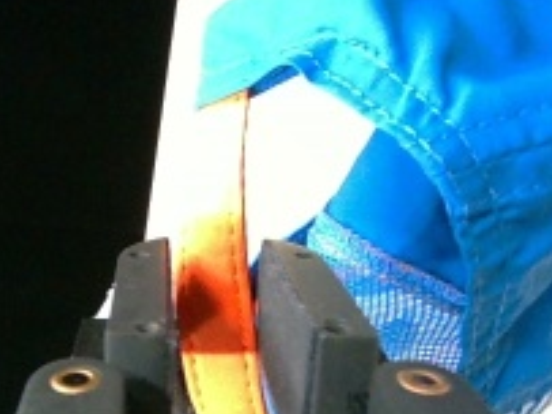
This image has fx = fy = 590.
**What's the as-the-crow-flies distance from the point at 44,202 to the point at 121,110?
a. 6.4 centimetres
b. 26.3 centimetres
c. 13.0 centimetres**
b

**What's the as-the-crow-flies distance from the point at 50,69 to the point at 194,53?
a. 72.0 centimetres
b. 147.3 centimetres
c. 17.2 centimetres
d. 35.3 centimetres**
a

**What's the as-the-crow-flies distance from the point at 17,320 to the point at 23,1?
a. 120.3 centimetres
b. 215.5 centimetres
c. 37.5 centimetres
d. 67.2 centimetres**
d

**Range to the point at 44,202?
a. 121.9 centimetres
b. 64.8 centimetres**
a

**Tell me the distance between the camera and the point at 50,69.
a. 69.0 centimetres
b. 40.7 centimetres
c. 117.0 centimetres
d. 198.4 centimetres**
c

**The point at 23,1 or the point at 61,377, farther from camera?
a. the point at 61,377
b. the point at 23,1**
b

